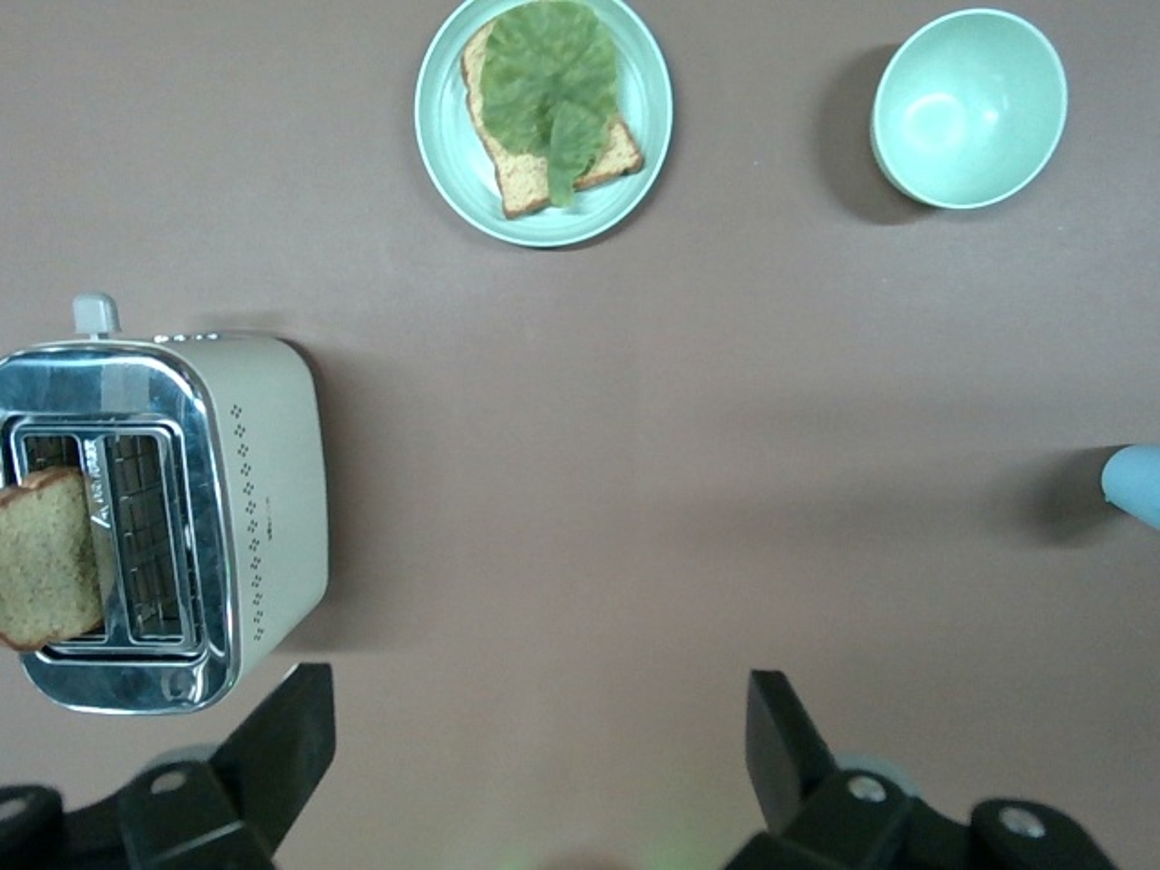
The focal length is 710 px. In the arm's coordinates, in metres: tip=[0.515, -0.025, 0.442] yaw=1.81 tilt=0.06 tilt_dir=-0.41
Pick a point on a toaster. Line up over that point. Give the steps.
Toaster: pixel (191, 434)
Where the gripper would land: (593, 443)
Offset right in the picture ~ -0.246 m
Offset up in the picture ~ 0.034 m
Picture right, in the arm's axes = (cos(yaw), sin(yaw)) = (cos(1.81), sin(1.81)) = (-0.237, 0.972)
Picture up, in the arm's axes = (-sin(yaw), cos(yaw)) = (-0.972, -0.237)
Move = offset right * picture right + offset up * picture up = -0.246 * (-0.237, 0.972) + 0.034 * (-0.972, -0.237) = (0.025, -0.247) m
New position = tip + move = (0.515, -0.025) + (0.025, -0.247) = (0.540, -0.272) m
Distance to move = sqrt(0.025**2 + (-0.247)**2) = 0.248 m
Lined up before the move (within 0.02 m)? 0.248 >= 0.02, so no
